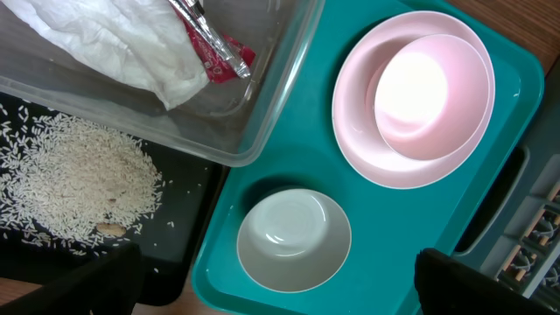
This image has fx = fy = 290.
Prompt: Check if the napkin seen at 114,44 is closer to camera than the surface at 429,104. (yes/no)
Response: Yes

